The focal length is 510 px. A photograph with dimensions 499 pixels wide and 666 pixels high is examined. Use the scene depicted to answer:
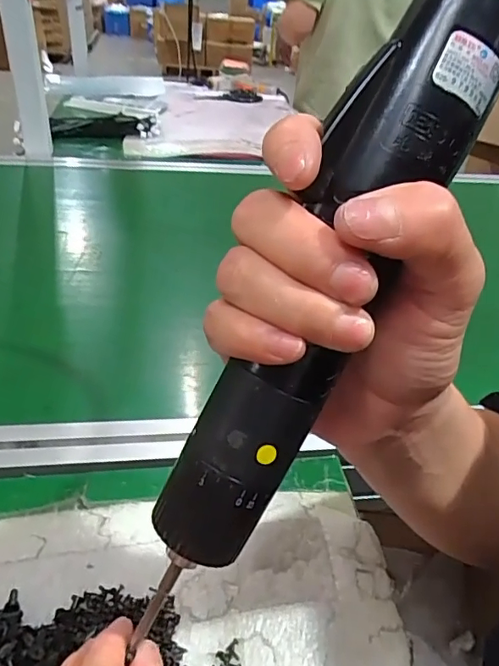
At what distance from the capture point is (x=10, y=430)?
1.300ft

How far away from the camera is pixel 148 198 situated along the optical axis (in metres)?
0.801

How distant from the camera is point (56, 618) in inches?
11.10

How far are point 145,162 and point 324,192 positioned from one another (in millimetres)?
845

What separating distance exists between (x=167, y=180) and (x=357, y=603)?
29.24 inches

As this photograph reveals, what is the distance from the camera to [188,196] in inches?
32.96

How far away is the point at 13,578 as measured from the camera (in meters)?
0.300

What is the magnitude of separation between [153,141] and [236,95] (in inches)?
19.21

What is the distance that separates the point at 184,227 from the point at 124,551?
0.540 meters

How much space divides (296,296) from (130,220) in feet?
2.156

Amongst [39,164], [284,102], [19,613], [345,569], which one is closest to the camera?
[19,613]

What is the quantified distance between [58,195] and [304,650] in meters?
0.751

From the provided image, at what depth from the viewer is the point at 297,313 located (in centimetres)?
14.2

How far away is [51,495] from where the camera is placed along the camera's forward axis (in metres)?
0.356

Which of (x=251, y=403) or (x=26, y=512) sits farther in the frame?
(x=26, y=512)

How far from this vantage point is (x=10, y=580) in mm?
298

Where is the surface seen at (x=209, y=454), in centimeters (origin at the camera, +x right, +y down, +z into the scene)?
(-1.2, 3.7, 16.2)

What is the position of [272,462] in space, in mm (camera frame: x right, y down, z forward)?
(7, 39, 160)

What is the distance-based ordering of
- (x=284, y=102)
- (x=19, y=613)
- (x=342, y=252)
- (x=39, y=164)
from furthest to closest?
(x=284, y=102)
(x=39, y=164)
(x=19, y=613)
(x=342, y=252)

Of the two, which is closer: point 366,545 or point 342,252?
point 342,252

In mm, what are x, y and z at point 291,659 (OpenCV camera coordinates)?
(22, 167, 273)

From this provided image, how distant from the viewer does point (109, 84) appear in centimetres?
136.6

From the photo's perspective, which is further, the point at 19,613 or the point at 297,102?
the point at 297,102
